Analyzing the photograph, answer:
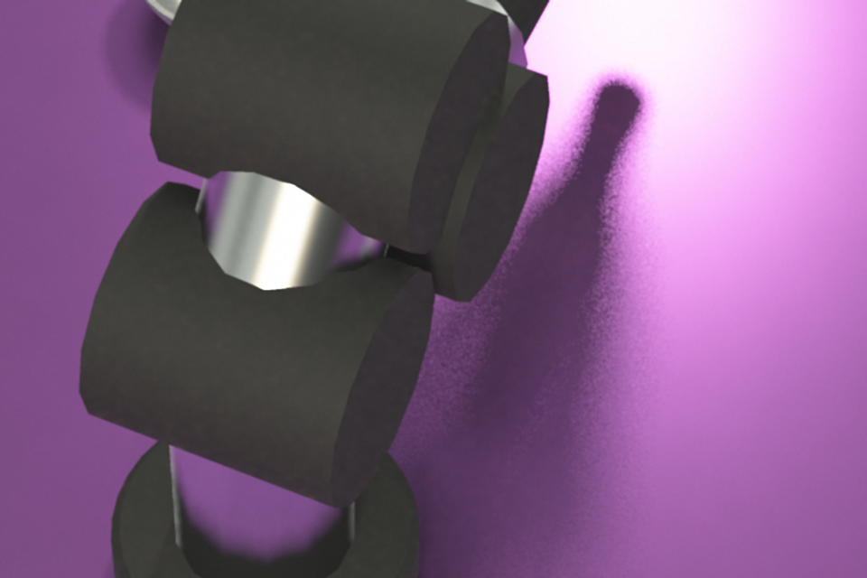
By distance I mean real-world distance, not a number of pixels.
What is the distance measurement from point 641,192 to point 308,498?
1.043 ft

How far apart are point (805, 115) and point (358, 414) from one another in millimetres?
427

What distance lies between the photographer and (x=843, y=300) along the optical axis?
66.76 inches

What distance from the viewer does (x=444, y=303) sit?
1.69 m

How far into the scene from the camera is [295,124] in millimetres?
1389

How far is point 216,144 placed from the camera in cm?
140.9

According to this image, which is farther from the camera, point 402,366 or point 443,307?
point 443,307

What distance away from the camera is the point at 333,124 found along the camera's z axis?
1.38m

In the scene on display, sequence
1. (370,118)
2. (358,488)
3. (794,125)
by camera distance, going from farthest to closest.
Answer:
(794,125) → (358,488) → (370,118)

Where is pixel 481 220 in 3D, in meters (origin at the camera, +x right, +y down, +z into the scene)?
(0.020, -0.029, 1.480)

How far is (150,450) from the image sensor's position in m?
1.59

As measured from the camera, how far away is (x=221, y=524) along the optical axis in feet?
4.93

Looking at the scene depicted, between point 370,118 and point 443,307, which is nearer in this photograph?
point 370,118

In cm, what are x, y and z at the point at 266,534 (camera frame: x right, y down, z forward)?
(-7.1, 10.5, 150.3)

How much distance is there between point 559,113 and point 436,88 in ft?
1.29

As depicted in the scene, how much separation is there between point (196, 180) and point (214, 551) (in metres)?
0.27

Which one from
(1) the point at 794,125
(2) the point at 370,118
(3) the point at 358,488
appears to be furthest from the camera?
(1) the point at 794,125

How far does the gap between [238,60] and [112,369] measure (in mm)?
140

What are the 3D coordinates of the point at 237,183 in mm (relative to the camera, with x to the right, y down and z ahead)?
(-79, -42, 1416)

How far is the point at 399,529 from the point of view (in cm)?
156.9

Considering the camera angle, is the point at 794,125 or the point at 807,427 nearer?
the point at 807,427

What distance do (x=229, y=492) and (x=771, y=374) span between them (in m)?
0.31

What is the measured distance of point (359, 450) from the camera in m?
1.45
